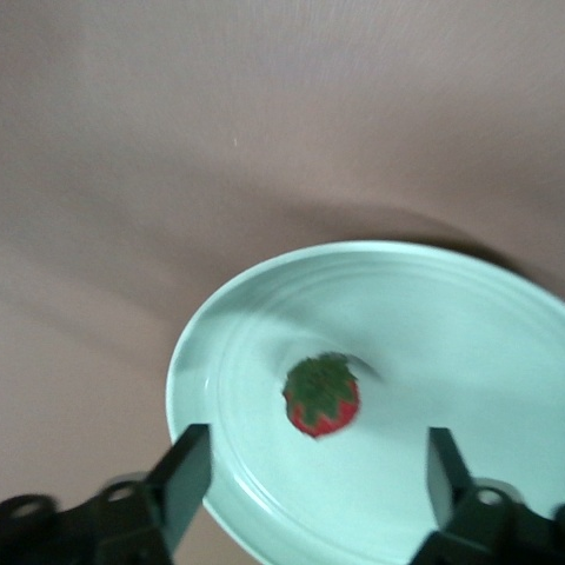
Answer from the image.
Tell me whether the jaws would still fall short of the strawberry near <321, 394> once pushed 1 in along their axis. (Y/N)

N.

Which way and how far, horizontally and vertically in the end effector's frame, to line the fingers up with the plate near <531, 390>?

Right by 0.082 m and up by 0.021 m.

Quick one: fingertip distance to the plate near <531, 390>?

0.086 m.

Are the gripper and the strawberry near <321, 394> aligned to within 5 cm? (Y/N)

Y.

